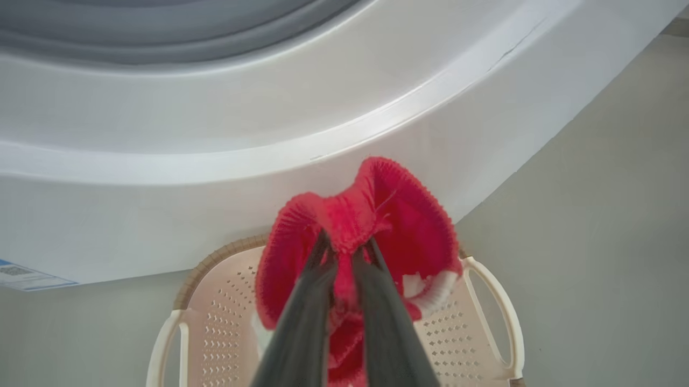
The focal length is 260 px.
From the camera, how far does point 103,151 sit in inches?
6.38

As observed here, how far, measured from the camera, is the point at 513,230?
1.537ft

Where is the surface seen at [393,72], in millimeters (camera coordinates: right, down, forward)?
(31, -72, 161)

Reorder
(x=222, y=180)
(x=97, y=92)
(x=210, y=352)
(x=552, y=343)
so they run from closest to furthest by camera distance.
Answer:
(x=97, y=92)
(x=222, y=180)
(x=210, y=352)
(x=552, y=343)

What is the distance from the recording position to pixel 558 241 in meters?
0.465

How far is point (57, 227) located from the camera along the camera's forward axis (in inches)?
7.58

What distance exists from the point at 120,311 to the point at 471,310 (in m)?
0.425

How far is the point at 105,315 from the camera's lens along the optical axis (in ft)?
1.057

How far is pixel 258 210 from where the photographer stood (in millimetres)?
232

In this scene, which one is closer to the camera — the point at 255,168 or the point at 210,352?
the point at 255,168

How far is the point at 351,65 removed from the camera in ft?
0.498

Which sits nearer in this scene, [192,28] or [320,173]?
[192,28]

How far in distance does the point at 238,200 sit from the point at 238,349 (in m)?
0.209

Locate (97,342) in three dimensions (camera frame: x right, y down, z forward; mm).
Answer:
(-309, 195, 307)

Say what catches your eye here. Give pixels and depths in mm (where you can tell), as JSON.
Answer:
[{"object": "red garment", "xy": [398, 215], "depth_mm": 117}, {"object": "blue label sticker", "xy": [21, 273]}]

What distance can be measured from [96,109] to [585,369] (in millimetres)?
630

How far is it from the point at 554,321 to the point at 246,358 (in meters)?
0.458

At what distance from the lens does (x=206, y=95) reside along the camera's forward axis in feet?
0.486
